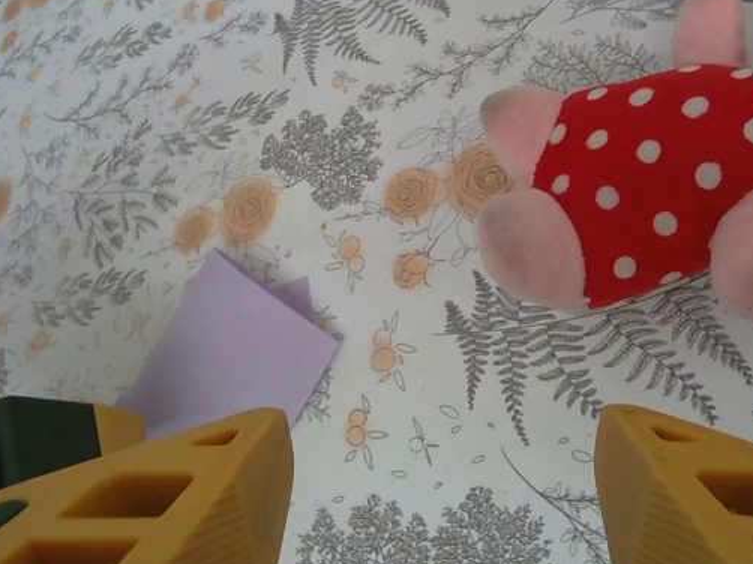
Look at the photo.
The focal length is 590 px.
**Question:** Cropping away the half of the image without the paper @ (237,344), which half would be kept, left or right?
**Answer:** left

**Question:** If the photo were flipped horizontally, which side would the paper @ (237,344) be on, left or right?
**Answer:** right

